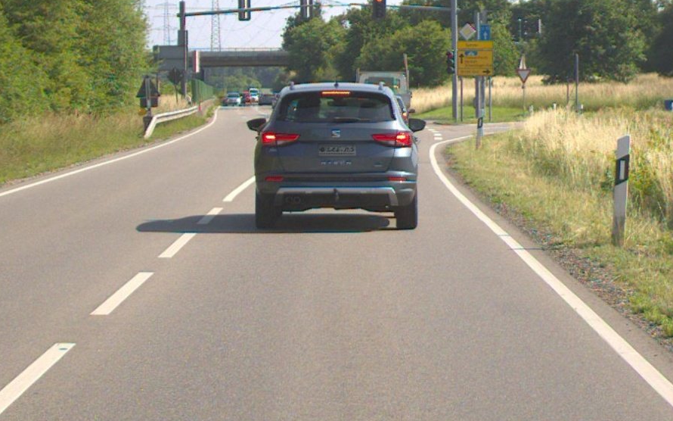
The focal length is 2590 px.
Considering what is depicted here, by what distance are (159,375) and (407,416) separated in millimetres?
2083

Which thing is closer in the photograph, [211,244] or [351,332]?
[351,332]

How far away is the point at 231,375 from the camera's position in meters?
13.9

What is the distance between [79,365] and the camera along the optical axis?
14.2m

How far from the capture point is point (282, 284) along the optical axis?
65.4ft

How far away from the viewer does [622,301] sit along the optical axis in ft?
62.0

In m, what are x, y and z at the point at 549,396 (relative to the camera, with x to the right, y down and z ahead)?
(1.07, 0.93, 13.04)

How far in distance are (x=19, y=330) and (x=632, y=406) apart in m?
5.14

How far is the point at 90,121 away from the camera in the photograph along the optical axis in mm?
66771

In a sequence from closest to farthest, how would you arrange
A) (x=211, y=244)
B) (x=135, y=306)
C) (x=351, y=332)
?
(x=351, y=332) < (x=135, y=306) < (x=211, y=244)

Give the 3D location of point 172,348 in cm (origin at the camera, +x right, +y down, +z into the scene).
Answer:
(-96, 80, 1524)

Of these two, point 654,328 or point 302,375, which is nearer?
point 302,375

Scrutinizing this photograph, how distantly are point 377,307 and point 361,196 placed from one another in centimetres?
927

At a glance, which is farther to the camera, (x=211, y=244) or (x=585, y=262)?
(x=211, y=244)

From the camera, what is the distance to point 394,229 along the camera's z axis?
27.9m

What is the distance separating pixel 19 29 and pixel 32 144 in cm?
1168

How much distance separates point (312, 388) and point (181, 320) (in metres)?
3.89

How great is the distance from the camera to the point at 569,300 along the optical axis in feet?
61.7

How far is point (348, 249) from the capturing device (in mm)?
24517

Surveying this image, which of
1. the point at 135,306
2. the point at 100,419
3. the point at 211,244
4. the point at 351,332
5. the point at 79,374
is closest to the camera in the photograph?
the point at 100,419

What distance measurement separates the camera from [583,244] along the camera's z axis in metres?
25.2

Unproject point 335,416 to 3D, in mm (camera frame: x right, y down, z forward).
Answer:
(-6, 953, 12127)

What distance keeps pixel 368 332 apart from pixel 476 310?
71.2 inches
